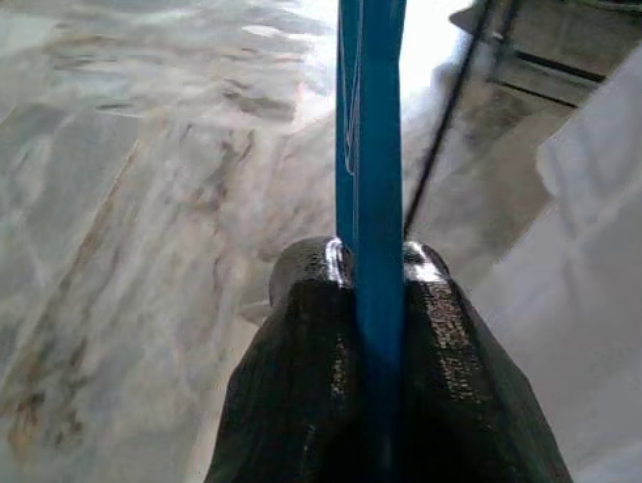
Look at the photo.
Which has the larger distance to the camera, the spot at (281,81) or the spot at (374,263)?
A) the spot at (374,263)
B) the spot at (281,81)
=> B
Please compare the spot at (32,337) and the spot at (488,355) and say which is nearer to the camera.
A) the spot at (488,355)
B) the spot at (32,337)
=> A
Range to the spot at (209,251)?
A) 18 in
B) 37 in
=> B
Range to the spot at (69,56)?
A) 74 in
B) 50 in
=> B
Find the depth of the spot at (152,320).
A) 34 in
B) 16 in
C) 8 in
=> A
